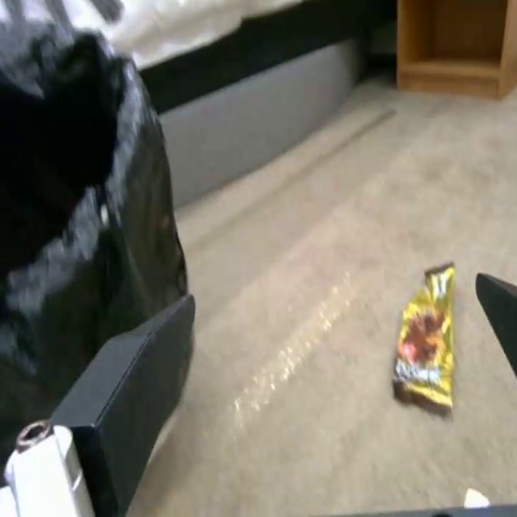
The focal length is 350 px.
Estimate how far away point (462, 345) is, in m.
0.48
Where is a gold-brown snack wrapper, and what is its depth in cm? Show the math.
Position in the image: (424, 357)
Endpoints: (421, 405), (429, 270)
Apparent size = sqrt((429 - 421)^2 + (405 - 270)^2) = 135 px
Actual size ≈ 19.3 cm
Depth = focal length * actual size / apparent size = 350 * 19.3 / 135 = 50.0 cm
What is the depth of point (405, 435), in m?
0.40
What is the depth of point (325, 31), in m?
1.14
